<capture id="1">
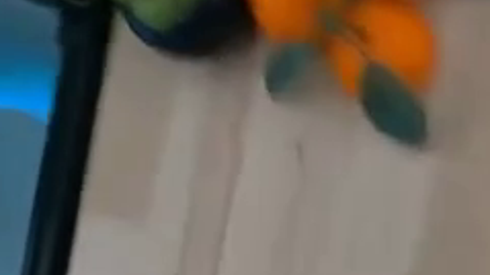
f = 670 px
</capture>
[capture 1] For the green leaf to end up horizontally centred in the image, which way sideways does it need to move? Left.
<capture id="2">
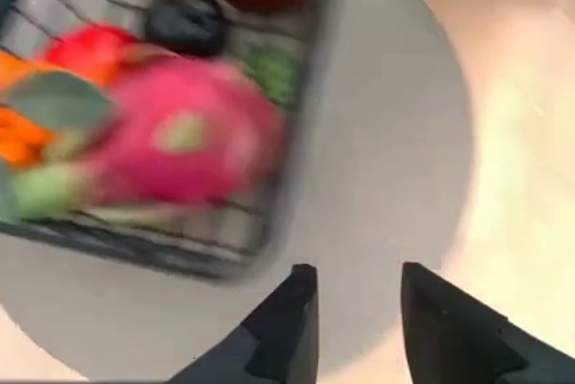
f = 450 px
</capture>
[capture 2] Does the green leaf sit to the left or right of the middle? Left.
